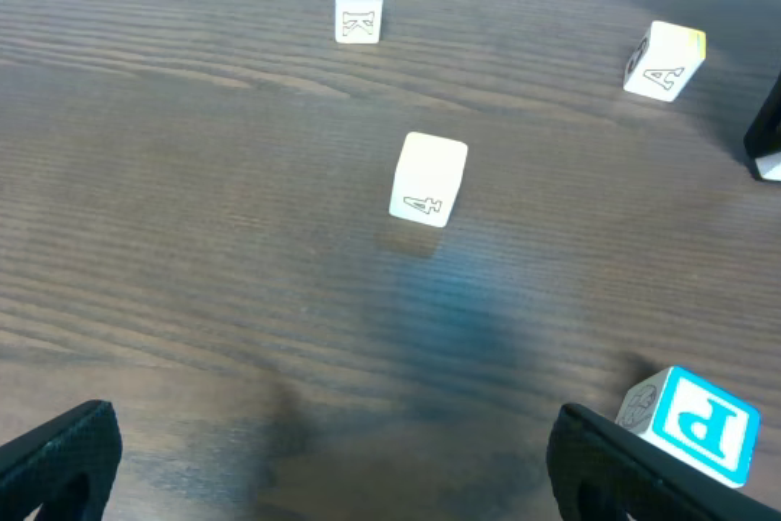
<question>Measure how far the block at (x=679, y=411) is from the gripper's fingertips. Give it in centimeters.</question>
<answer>13.5 cm.</answer>
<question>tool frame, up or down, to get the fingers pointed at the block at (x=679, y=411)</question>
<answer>Down.</answer>
